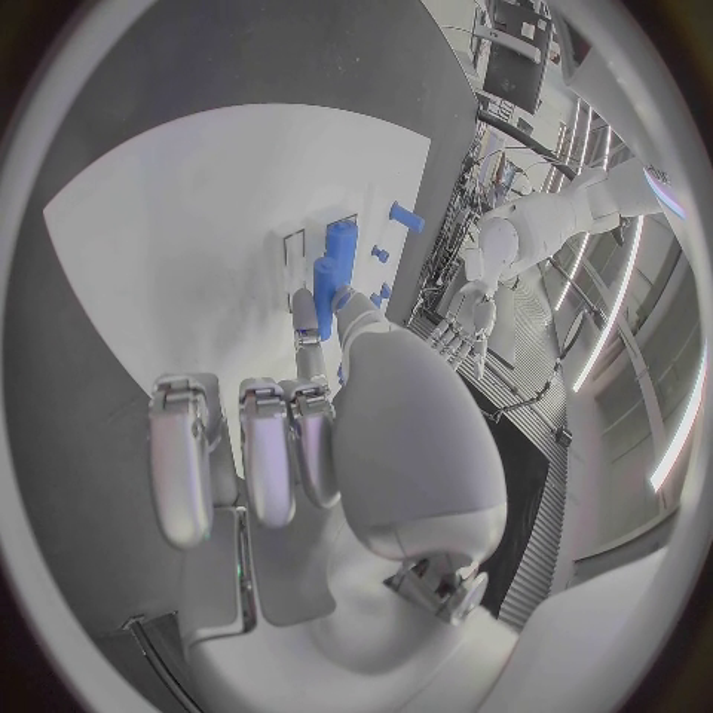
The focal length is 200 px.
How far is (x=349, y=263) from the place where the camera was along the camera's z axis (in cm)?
16.4

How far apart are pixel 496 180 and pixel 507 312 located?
20.67 inches

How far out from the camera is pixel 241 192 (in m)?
0.089

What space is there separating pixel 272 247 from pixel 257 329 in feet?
0.181

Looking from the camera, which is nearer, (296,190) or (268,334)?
(296,190)

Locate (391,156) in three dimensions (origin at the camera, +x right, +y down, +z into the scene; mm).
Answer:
(46, -176, 176)

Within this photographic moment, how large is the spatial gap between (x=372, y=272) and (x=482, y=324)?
0.215 metres

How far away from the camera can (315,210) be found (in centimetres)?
14.0

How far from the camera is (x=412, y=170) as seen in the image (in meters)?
0.225

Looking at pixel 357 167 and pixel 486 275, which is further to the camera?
pixel 486 275

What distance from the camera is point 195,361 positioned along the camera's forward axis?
0.113 metres

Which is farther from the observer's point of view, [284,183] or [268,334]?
[268,334]

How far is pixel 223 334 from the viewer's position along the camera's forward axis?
0.413 feet

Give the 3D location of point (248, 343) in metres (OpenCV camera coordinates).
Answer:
(-0.082, -0.008, 0.152)

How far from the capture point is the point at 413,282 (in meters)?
0.609

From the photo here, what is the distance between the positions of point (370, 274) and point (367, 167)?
0.127 metres

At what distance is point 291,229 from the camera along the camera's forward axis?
132 millimetres

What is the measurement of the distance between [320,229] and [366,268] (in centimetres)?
11.0

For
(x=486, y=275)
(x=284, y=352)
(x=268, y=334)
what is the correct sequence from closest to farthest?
(x=268, y=334), (x=284, y=352), (x=486, y=275)

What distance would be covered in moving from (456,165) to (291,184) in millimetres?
536

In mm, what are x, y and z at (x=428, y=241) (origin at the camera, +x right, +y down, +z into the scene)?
(226, -263, 514)

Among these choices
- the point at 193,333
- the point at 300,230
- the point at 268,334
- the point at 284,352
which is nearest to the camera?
the point at 193,333

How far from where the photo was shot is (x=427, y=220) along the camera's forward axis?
40.6cm
